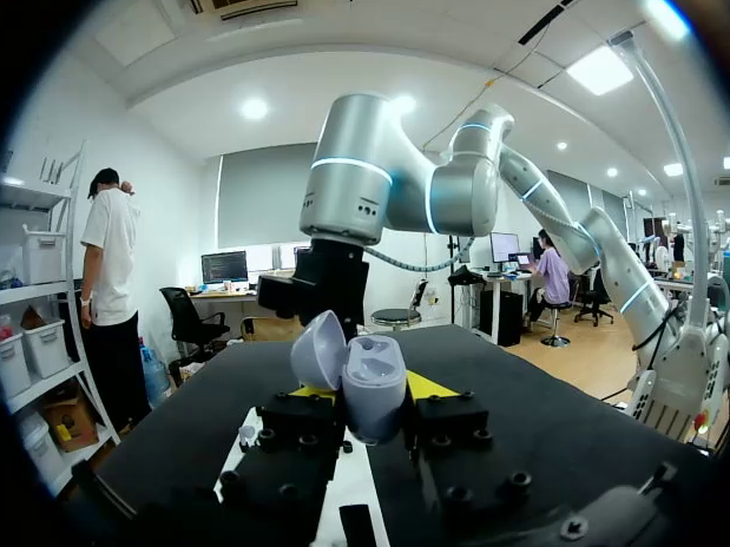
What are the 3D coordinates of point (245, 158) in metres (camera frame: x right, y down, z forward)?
(-1.553, -1.495, 2.715)

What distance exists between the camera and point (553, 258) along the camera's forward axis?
1829 millimetres

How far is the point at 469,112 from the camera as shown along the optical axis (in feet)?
6.603

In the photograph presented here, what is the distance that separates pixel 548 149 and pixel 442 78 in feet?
6.845

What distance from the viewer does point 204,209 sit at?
8.789ft

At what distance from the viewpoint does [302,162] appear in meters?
2.788

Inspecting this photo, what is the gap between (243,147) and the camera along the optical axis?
8.528ft

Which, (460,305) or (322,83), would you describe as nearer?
(322,83)

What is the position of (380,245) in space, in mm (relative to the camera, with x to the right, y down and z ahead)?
(179, -327, 2913)

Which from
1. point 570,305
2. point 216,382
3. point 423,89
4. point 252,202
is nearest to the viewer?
point 216,382

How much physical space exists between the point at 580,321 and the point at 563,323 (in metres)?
0.329

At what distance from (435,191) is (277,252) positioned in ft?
9.066

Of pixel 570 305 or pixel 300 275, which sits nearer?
pixel 300 275

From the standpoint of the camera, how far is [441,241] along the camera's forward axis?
298.4 cm

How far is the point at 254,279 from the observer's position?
9.145 ft

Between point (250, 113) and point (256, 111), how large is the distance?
75 mm

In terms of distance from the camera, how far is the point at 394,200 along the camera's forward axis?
0.303 m
